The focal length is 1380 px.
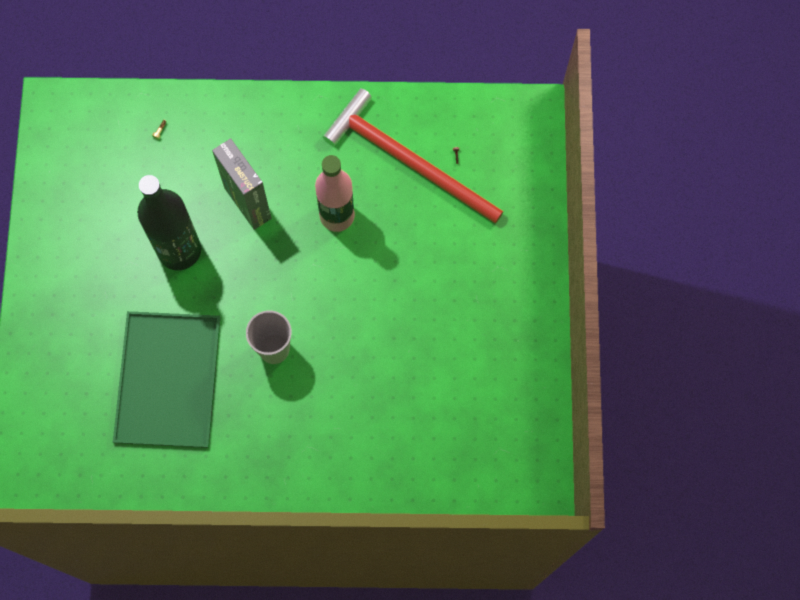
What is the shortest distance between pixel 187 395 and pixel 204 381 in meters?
0.036

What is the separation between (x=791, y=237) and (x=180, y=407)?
5.592ft

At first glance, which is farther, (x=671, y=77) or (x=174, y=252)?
(x=671, y=77)

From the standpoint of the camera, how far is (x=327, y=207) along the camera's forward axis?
2247mm

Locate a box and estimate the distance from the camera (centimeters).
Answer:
[242,183], 219.6 centimeters

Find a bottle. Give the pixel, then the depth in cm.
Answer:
(334,195), 220.7 cm

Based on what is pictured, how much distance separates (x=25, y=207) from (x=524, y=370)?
2.938ft

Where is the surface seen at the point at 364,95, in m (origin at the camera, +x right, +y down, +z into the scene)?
(-0.062, -0.356, 2.398)

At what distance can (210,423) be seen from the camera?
7.390ft

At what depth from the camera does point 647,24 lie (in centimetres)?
347.5

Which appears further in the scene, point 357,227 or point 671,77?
point 671,77

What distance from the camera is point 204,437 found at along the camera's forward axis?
2249 millimetres

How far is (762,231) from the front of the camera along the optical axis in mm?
3319

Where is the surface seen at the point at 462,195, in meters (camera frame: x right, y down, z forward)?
(0.106, -0.178, 2.350)

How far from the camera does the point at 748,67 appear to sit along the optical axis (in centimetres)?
344.2

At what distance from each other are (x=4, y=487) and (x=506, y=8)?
186.7 cm

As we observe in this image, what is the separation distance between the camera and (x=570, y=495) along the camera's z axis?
222.8 cm

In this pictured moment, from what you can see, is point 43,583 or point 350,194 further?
point 43,583

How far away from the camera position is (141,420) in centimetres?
225.7
